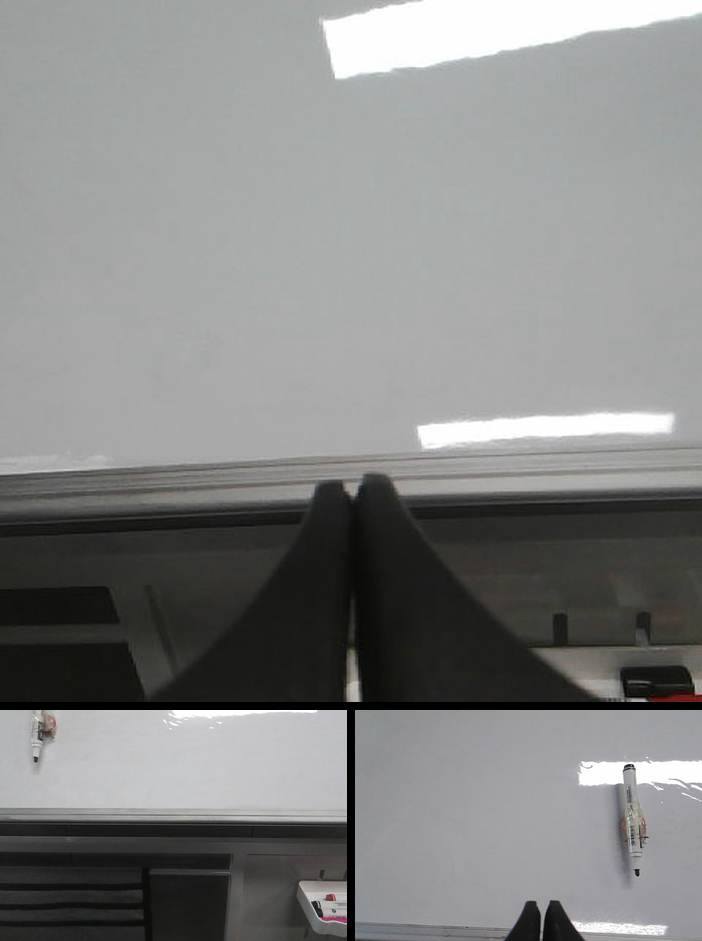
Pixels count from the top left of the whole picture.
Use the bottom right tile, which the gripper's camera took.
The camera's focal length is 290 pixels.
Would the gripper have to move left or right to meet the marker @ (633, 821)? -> Right
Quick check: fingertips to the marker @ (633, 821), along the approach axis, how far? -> 0.222 meters
